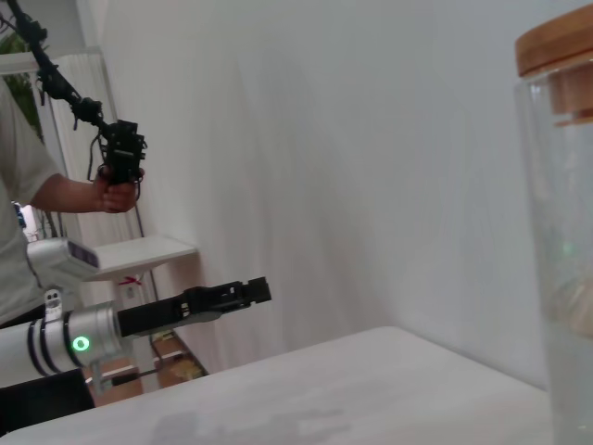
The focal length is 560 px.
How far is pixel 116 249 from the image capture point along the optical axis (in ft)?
7.46

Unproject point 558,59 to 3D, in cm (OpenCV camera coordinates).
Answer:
(11.7, -7.5, 25.9)

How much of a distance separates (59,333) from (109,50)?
8.330 feet

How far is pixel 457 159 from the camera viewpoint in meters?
0.70

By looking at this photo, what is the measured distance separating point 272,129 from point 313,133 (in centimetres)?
18.8

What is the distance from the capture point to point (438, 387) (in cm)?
68.9

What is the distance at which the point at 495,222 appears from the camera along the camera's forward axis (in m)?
0.67

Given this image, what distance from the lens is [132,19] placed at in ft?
7.09

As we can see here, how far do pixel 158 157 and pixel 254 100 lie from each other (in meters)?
1.09

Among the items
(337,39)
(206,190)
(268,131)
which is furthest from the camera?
(206,190)

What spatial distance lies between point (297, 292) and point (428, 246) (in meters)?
0.50

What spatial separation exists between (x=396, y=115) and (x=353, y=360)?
0.35 m

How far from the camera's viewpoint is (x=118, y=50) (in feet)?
8.31

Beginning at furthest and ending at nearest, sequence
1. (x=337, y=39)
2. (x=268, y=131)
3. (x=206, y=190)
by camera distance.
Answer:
(x=206, y=190) → (x=268, y=131) → (x=337, y=39)

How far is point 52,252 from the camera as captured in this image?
455 millimetres

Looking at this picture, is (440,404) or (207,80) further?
(207,80)

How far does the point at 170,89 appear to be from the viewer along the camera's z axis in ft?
6.10

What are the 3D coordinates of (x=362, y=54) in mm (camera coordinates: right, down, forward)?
(89, -254, 842)

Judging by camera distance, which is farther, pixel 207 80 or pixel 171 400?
pixel 207 80

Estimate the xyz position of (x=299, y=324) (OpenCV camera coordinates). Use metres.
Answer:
(-0.007, 0.228, 1.264)

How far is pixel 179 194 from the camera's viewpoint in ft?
6.72

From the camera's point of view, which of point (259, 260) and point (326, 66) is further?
point (259, 260)

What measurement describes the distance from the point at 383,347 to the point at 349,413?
0.616 feet
